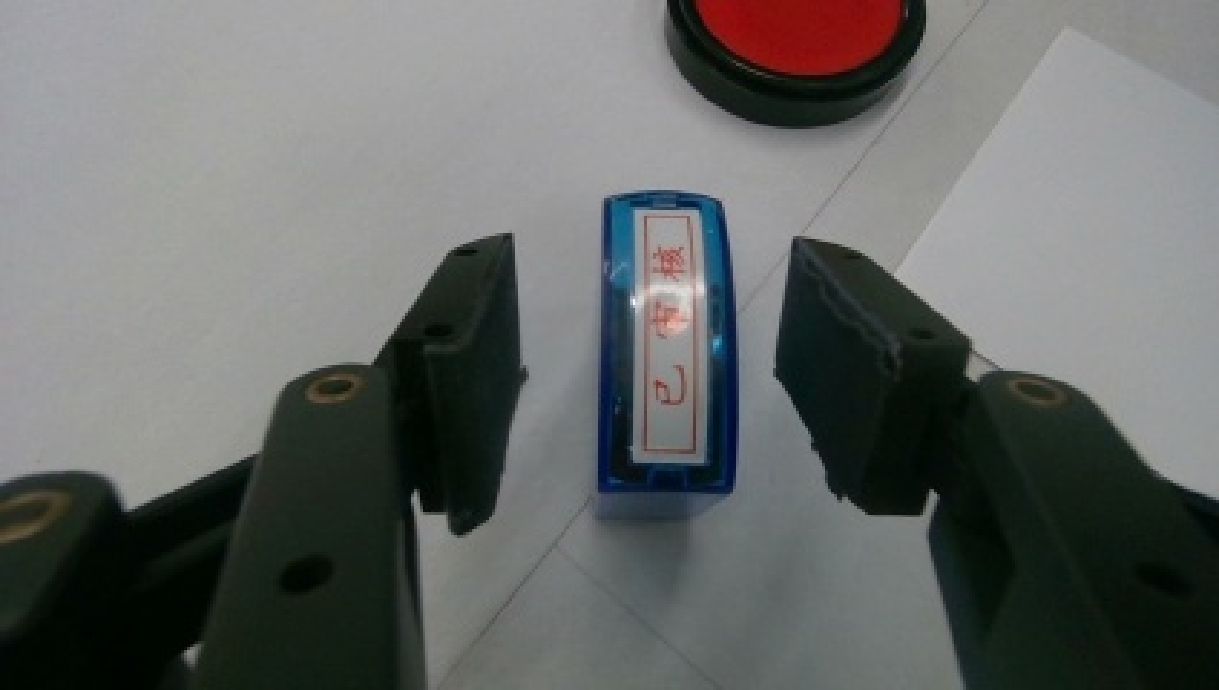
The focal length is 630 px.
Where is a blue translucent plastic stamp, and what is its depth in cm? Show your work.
Position in the image: (665, 444)
Endpoints: (602, 353), (734, 353)
Size in the image = 734 - 602 = 132 px
True size ≈ 1.9 cm
Depth = focal length × true size / size in the image = 630 × 1.9 / 132 = 9.1 cm
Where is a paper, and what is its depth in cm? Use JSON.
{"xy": [1065, 257], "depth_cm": 15.5}
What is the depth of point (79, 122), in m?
0.164
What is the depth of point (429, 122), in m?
0.165
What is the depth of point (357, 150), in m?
0.162
